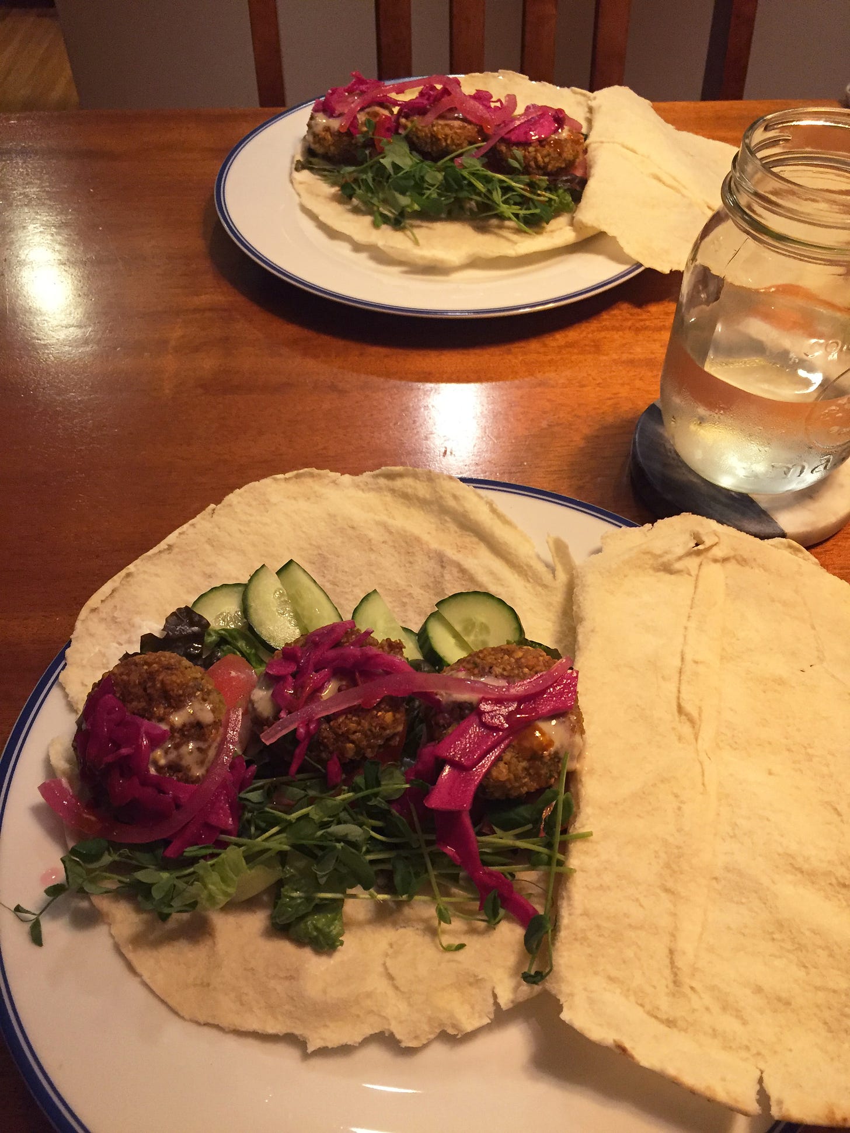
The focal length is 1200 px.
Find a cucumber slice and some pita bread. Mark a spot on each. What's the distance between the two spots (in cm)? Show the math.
Cucumber slice: pixel (481, 619), depth ≈ 41.8 cm
Pita bread: pixel (351, 563), depth ≈ 44.7 cm
Difference across the image ≈ 5.1 cm
Depth difference = 44.7 − 41.8 = 2.9 cm
Total distance = √(difference across the image² + depth difference²) = √(5.1² + 2.9²) = 5.9 cm
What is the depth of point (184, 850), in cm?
36.5
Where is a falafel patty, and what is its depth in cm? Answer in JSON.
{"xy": [529, 742], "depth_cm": 37.1}
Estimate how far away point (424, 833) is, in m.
0.374
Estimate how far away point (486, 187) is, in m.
0.610
